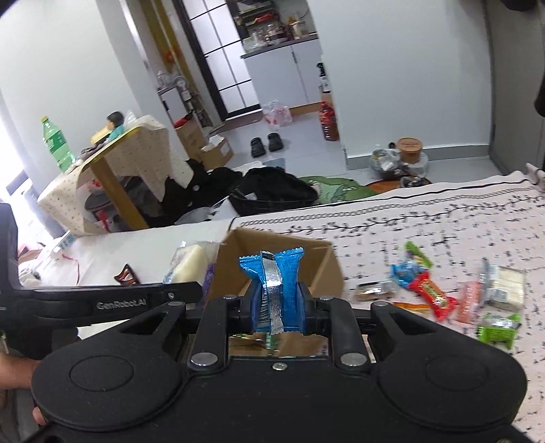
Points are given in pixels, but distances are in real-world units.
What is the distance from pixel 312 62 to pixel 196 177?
1593 millimetres

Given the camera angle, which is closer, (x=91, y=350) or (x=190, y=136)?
(x=91, y=350)

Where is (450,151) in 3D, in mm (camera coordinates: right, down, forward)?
(985, -421, 1178)

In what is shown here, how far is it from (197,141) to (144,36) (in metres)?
1.909

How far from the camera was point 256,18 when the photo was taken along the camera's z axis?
6.819 ft

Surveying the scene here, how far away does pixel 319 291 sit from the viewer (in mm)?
261

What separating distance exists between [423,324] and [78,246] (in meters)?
1.081

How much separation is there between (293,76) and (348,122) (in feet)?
4.180

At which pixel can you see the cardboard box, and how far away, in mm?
(326, 269), 275 mm

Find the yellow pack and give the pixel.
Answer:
[189,264]

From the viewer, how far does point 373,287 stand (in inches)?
12.33

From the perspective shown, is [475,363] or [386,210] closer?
[475,363]

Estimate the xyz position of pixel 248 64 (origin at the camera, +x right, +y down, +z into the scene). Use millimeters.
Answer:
(-312, -1588, 2149)

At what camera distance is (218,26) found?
2.250 metres

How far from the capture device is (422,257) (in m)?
0.307

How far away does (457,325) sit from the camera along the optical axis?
0.781ft

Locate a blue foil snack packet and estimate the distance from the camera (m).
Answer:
(273,276), 0.134 m

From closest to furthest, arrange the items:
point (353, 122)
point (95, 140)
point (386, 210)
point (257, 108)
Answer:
point (386, 210) < point (95, 140) < point (353, 122) < point (257, 108)

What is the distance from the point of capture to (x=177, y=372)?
0.049 m

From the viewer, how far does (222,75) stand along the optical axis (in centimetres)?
270.3
